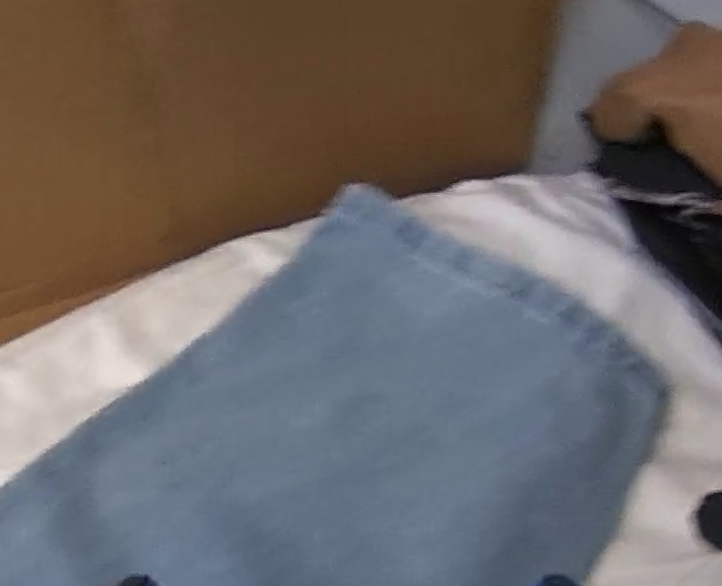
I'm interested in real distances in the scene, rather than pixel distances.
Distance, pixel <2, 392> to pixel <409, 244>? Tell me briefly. Somewhere around 22.3 centimeters.
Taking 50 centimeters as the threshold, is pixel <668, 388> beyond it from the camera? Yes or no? No.
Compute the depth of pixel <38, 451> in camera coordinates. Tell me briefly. Roughly 32.1 centimeters.
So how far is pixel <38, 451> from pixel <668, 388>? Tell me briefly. Estimated: 29.5 centimeters.
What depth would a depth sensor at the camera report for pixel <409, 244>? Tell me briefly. Depth: 37.4 centimeters.
